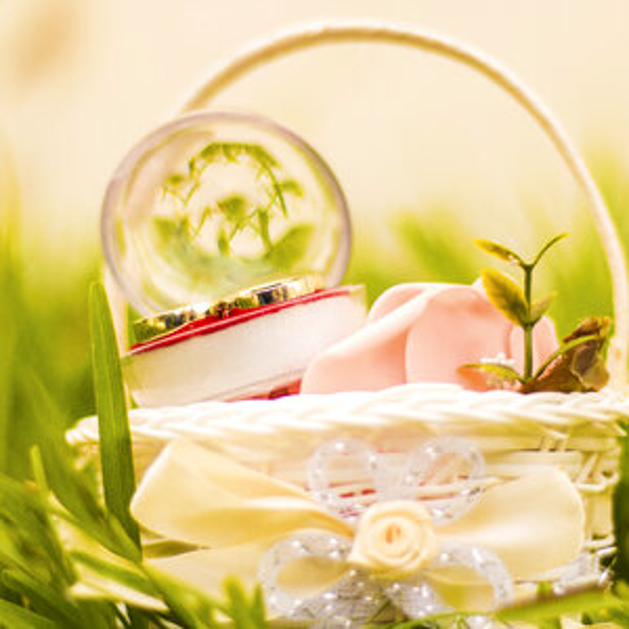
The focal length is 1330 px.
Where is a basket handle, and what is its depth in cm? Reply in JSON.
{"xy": [495, 76], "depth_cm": 32.3}
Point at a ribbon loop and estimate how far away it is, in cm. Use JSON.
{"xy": [443, 476], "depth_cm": 25.0}
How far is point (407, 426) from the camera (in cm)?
24.5
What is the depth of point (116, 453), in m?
0.250
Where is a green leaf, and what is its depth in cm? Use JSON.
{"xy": [112, 414], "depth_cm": 24.7}
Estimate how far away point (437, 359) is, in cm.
27.7
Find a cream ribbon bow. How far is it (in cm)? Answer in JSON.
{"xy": [330, 529], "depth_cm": 24.9}
